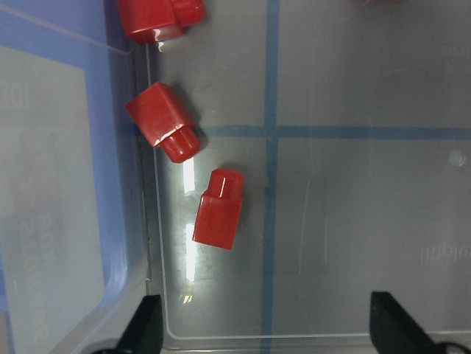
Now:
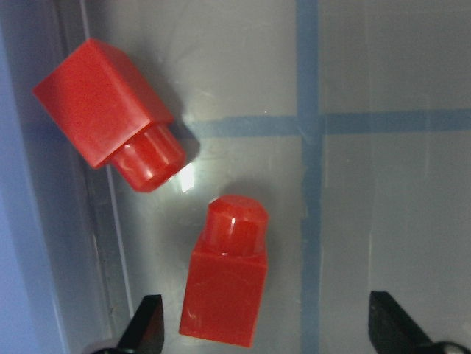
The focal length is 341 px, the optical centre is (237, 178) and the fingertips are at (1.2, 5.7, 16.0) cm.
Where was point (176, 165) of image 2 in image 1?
[195, 150]
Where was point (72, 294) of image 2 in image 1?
[130, 221]
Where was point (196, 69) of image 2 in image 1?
[208, 98]
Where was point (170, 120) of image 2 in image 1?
[193, 125]
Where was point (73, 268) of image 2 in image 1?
[132, 206]
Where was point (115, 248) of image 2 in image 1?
[154, 200]
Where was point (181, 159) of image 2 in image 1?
[198, 146]
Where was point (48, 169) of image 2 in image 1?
[124, 149]
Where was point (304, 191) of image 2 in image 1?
[267, 170]
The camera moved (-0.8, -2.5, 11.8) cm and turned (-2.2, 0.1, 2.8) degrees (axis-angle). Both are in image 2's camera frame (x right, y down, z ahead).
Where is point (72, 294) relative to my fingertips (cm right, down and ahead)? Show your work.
Same point in image 1: (130, 221)
Lens distortion: small
Without the rotation = (130, 221) rotated by (2.2, -0.1, -2.8) degrees = (132, 213)
Disparity in y = 213 - 294 = -81 px
Pixels from centre = 213 - 178 = 35 px
Depth = (focal length * move down - pixels from centre * move ahead) / disparity = (341 * (-2.5) - 35 * 11.8) / (-81) = (-852.5 - 413) / (-81) = -1265.5 / (-81) = 15.6 cm
Right of the camera = (x - centre x) * depth / focal length = (72 - 237) * 15.6 / 341 = -7.5 cm
Down from the camera = (y - centre y) * depth / focal length = (294 - 178) * 15.6 / 341 = 5.3 cm
Offset = (right, down, depth) - fingertips = (-7.5, 5.3, 15.6) - (1.2, 5.7, 16.0) = (-8.7, -0.4, -0.4) cm
Between the fingers? no
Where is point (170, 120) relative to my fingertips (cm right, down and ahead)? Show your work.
Same point in image 1: (193, 125)
Lens distortion: small, but there's too little parallax to triangulate reliably
Depth by eye ~ 15.0 cm
Right of the camera = (x - centre x) * depth / focal length = (170 - 237) * 15.0 / 341 = -2.9 cm
Down from the camera = (y - centre y) * depth / focal length = (120 - 178) * 15.0 / 341 = -2.6 cm
Offset = (right, down, depth) - fingertips = (-2.9, -2.6, 15.0) - (1.2, 5.7, 16.0) = (-4.1, -8.3, -1.0) cm
Between the fingers? no
